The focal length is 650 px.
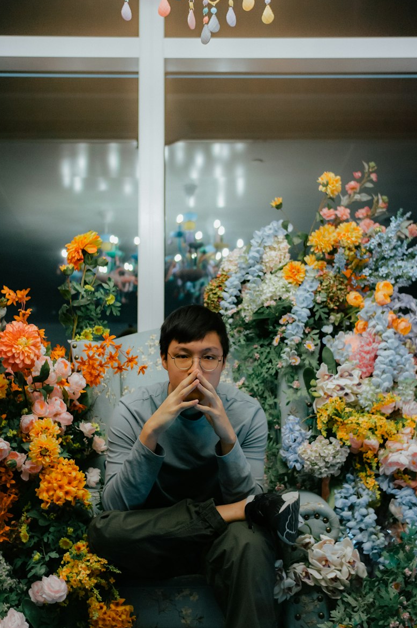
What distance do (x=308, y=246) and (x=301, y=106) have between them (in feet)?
3.62

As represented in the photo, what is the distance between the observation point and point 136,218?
3.17m

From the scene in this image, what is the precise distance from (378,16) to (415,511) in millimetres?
2544

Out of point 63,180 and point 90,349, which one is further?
point 63,180

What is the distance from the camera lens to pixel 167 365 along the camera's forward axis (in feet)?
6.13

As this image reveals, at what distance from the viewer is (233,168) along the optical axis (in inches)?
127

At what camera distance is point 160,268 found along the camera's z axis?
3055mm

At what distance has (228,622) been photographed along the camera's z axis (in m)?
1.49

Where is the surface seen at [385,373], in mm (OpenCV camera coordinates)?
(553, 186, 2043)

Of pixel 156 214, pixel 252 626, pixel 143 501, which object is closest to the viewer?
pixel 252 626

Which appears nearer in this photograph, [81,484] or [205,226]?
[81,484]

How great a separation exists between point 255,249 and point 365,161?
3.54ft

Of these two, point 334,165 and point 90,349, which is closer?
point 90,349

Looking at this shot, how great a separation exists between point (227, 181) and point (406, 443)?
172 cm

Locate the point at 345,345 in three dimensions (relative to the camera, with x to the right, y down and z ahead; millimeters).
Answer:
(468, 106, 2229)

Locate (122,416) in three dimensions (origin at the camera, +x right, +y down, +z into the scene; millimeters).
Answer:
(-250, 299, 1882)

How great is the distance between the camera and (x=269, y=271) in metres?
2.52

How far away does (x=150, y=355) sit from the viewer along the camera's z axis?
2.51m

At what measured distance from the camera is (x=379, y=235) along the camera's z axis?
242 cm

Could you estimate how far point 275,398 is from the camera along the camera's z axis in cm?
246

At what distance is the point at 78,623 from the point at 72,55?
2.58 m

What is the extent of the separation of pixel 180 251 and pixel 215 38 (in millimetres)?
1073

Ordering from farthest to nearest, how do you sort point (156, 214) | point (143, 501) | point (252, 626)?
point (156, 214) > point (143, 501) > point (252, 626)
